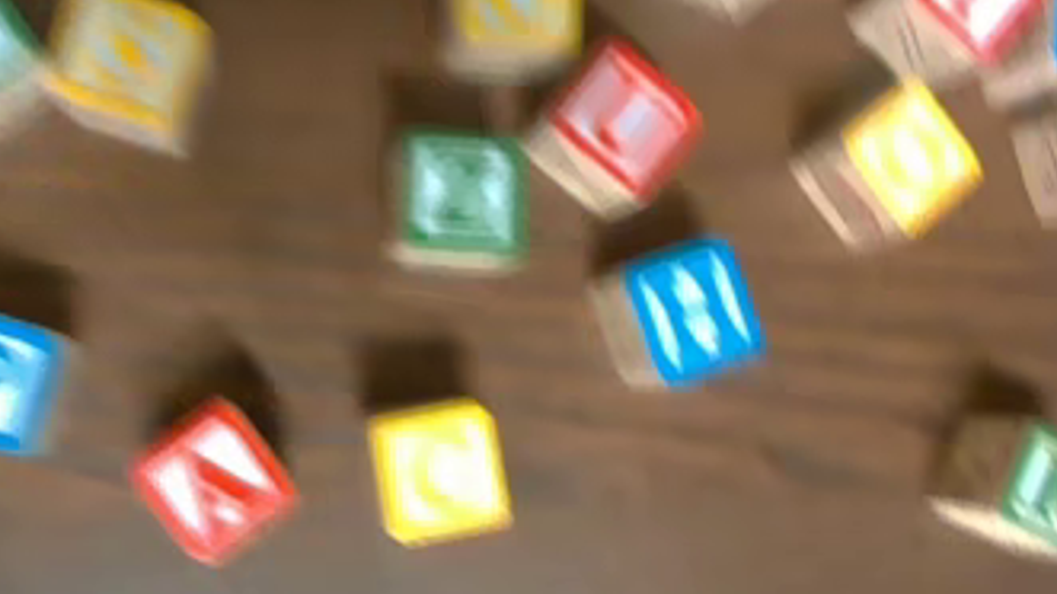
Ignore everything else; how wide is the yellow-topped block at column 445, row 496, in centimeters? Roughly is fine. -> 3 centimeters
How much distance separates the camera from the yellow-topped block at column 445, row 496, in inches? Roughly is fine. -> 10 inches
